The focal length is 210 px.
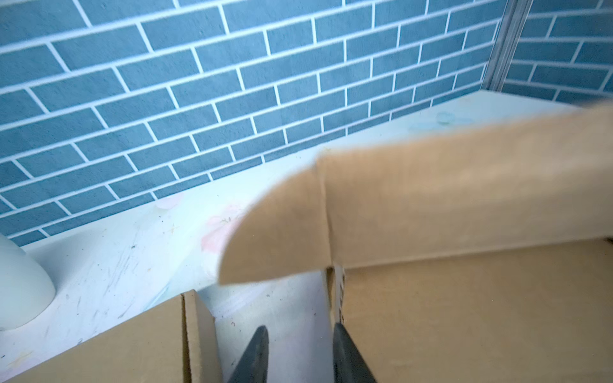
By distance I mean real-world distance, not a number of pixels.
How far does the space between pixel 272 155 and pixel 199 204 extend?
7.88 inches

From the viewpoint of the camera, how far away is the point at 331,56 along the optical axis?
0.436 metres

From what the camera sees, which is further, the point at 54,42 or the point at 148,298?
the point at 54,42

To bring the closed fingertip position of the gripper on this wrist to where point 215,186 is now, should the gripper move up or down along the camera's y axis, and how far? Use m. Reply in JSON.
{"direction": "up", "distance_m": 0.094}

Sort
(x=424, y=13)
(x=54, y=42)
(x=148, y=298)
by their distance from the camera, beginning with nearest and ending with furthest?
(x=148, y=298)
(x=54, y=42)
(x=424, y=13)

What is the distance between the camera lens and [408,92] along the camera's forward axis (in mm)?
536

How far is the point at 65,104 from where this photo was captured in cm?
35.2

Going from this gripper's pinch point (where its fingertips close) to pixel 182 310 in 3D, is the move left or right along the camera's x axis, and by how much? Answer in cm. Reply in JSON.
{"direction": "left", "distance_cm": 9.8}

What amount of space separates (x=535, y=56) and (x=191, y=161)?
2.697 feet

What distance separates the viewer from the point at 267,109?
1.486 ft

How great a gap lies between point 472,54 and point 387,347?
0.697 m

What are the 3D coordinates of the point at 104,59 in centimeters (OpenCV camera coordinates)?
(-30.3, -22.1, 33.9)

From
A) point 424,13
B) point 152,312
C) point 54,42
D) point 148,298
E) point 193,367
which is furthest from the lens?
point 424,13

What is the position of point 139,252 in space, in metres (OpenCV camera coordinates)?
(-0.245, 0.062, 0.333)

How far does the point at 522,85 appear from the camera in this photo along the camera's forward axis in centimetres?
54.5

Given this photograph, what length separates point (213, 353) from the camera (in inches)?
7.19

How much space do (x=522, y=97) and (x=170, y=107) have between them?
0.749 m

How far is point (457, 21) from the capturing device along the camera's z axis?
48.2 cm

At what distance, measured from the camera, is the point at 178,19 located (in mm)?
341

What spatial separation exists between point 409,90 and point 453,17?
0.487 ft

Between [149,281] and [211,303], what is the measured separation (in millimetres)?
109

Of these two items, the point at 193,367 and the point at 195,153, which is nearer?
the point at 193,367

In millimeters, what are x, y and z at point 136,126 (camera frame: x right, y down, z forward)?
(-299, -143, 397)

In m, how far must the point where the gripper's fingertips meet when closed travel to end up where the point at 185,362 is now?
0.111

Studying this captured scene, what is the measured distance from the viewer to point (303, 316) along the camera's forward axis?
0.698 feet

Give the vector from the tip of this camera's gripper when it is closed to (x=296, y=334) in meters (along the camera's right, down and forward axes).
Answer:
(-0.001, 0.059, 0.107)

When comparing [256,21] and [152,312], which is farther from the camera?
[256,21]
